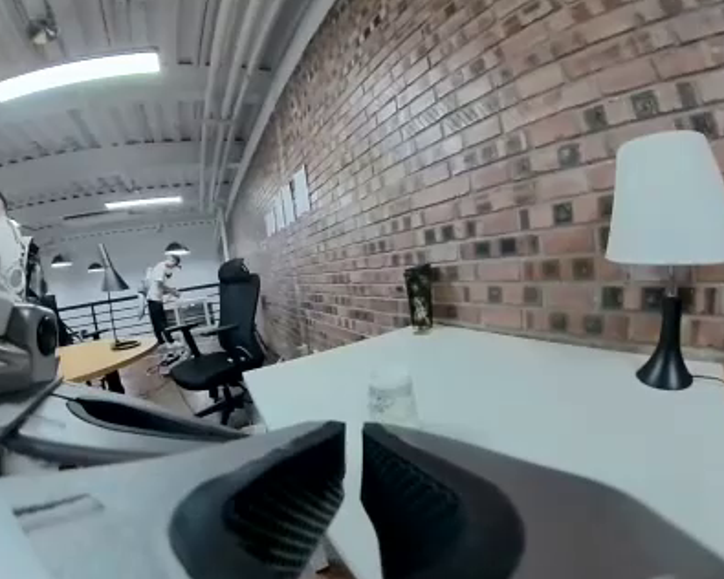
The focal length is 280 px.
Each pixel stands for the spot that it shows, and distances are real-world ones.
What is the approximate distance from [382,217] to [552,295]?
2.254 ft

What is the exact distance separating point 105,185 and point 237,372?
14.960 feet

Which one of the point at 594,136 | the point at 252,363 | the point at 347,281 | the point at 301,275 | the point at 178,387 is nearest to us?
the point at 594,136

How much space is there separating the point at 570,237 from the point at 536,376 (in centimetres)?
30.9

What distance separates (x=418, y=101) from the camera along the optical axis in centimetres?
79.9

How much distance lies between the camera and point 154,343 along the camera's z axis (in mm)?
1135

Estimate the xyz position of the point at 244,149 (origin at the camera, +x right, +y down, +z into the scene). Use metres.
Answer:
(-1.603, -1.930, 3.373)

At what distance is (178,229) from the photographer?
417.6cm

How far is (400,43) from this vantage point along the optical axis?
0.80 m

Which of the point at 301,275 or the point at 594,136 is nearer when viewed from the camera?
the point at 594,136

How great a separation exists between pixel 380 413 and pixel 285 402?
9.14 inches

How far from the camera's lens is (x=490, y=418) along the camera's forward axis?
1.165 ft

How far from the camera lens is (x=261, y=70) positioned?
2136mm

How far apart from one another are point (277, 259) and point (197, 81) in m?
1.84

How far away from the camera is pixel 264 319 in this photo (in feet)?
11.02

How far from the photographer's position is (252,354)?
5.723 ft

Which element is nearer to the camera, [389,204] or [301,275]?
[389,204]

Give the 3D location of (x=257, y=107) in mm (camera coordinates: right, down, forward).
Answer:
(-1096, -1933, 2497)

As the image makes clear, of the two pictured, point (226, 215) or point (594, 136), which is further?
point (226, 215)

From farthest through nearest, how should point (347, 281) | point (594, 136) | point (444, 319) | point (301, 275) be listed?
point (301, 275)
point (347, 281)
point (444, 319)
point (594, 136)

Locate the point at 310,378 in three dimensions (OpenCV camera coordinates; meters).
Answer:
(-0.111, 0.193, 0.579)

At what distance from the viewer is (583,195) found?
1.552ft

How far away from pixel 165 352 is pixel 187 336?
199.0 centimetres
